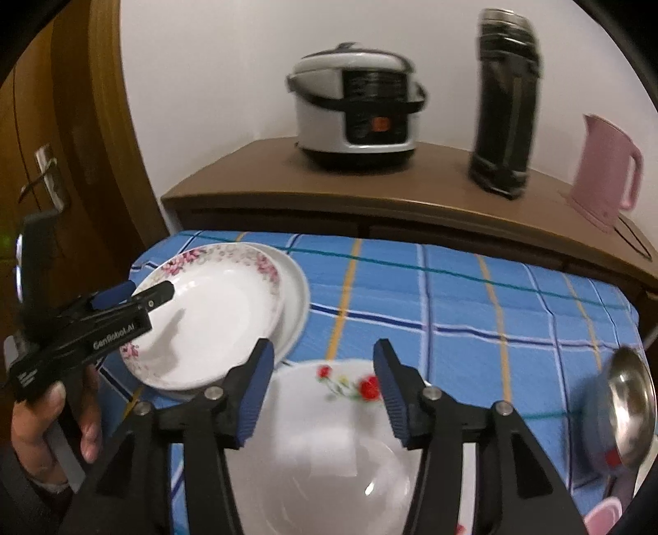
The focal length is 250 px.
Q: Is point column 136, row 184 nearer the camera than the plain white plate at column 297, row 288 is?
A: nope
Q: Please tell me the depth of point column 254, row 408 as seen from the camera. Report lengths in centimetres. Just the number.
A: 8.5
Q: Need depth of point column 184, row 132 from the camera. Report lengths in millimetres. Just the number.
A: 395
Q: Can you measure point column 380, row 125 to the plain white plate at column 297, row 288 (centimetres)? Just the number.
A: 25.8
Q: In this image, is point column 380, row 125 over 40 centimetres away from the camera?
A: nope
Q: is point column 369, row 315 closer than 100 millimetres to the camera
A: nope
